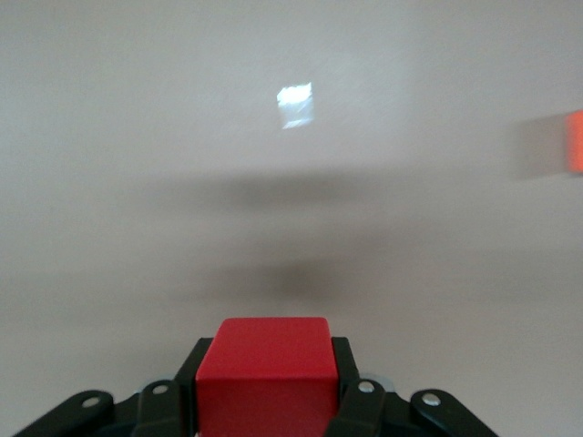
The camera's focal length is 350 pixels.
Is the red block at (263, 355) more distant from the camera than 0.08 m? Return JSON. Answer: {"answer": true}
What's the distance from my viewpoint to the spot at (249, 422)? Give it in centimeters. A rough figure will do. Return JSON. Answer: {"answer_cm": 11}
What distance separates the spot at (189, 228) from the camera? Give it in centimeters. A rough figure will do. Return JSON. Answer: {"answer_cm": 32}
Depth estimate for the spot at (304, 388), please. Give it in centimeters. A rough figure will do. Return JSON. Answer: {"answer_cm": 11}
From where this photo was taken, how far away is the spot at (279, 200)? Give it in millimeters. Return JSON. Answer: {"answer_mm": 310}
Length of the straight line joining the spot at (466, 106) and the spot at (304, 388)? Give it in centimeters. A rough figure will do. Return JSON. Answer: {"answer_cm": 27}
